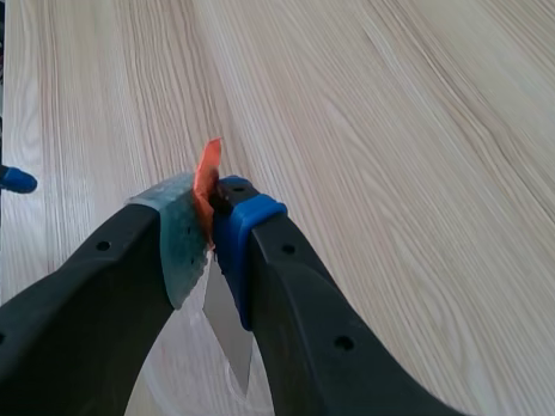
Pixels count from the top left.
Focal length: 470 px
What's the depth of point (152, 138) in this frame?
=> roughly 39 cm
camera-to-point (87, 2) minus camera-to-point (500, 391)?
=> roughly 21 cm
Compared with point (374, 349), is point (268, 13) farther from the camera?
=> yes
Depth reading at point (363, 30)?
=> roughly 43 cm
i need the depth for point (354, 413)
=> roughly 6 cm
